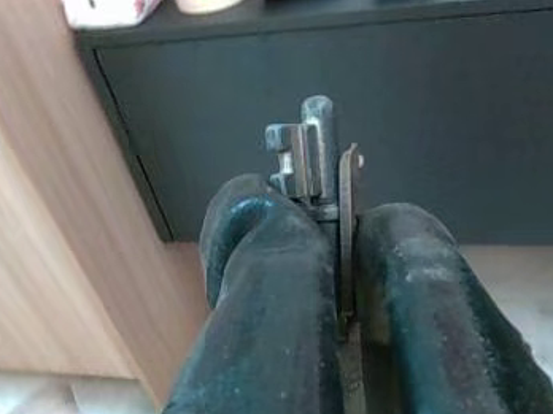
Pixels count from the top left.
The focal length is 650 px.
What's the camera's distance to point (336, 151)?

10 cm

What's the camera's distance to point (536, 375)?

6 cm

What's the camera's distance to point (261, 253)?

8 cm

